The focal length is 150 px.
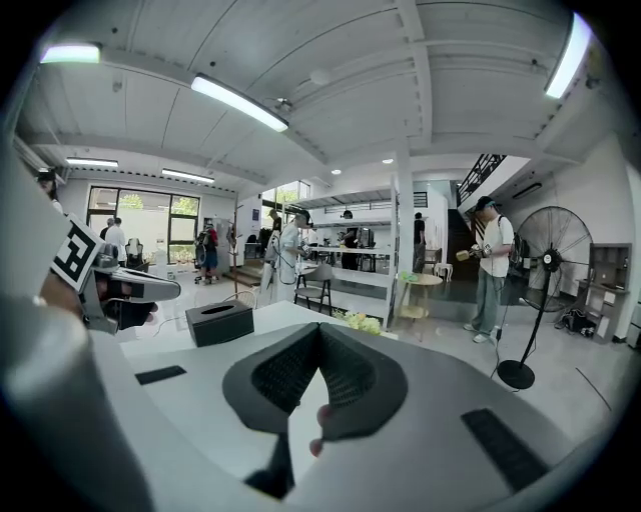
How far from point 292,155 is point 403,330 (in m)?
3.58

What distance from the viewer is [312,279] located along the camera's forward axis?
220.5 centimetres

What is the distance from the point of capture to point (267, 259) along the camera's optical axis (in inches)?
72.75

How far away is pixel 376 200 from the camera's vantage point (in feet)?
7.79

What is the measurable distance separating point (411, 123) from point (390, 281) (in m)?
2.29

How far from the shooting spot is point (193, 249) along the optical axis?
162.20 inches

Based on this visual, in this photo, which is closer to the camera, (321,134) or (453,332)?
(453,332)

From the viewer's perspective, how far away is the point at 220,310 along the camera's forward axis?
0.45 m

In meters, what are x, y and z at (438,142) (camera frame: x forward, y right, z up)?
(1.643, 1.740, 1.676)

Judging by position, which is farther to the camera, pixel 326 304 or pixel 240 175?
pixel 240 175

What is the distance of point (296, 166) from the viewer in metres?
3.22

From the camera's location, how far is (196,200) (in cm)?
405.5

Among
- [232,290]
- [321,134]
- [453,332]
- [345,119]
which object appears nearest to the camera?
[453,332]

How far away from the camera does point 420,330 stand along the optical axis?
1.69 m

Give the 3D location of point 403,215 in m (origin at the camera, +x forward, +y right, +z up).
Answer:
(2.065, 1.195, 0.566)

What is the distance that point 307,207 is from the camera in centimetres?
302.2

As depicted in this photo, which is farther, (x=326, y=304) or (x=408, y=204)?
(x=326, y=304)

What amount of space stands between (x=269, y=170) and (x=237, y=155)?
930 millimetres

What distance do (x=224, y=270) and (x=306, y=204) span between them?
11.922 feet

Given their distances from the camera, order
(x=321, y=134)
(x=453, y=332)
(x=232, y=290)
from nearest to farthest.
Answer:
(x=453, y=332) → (x=321, y=134) → (x=232, y=290)

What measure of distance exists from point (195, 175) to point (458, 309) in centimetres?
565.2

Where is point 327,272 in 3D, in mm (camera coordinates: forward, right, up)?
(2154, 64, -272)

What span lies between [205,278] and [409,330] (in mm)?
4495
